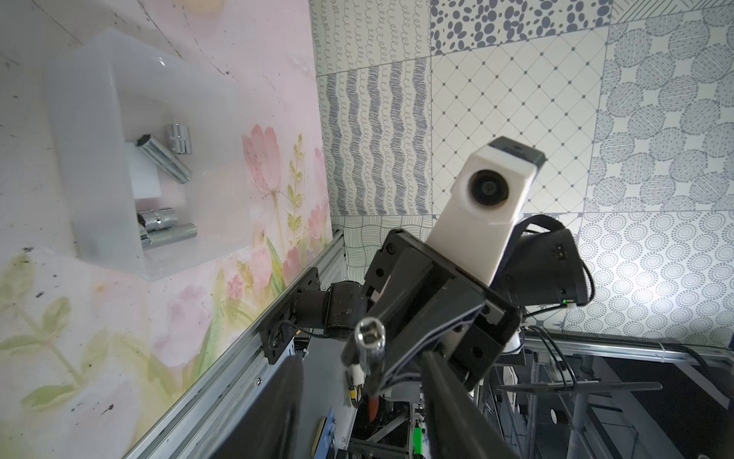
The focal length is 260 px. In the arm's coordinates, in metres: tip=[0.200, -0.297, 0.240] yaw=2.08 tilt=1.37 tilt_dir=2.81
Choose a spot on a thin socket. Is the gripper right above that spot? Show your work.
Thin socket: at (149, 144)
Going straight down, the gripper lands: left of the picture
Gap right in the picture ~ 0.043 m
Gap up in the picture ~ 0.143 m
Picture right, in the arm's axes = (cos(yaw), sin(yaw)) = (cos(2.08), sin(2.08)) = (-0.487, 0.873)
Picture up, in the arm's axes = (-sin(yaw), cos(yaw)) = (-0.873, -0.487)
Move = gap right * picture right + gap up * picture up = 0.043 * (-0.487, 0.873) + 0.143 * (-0.873, -0.487) = (-0.146, -0.032) m
Target = tip + move = (0.200, -0.297) + (-0.146, -0.032) = (0.054, -0.329) m
Length of the move = sqrt((-0.146)**2 + (-0.032)**2) = 0.149 m
Lined up (within 0.02 m)? 0.149 >= 0.02, so no
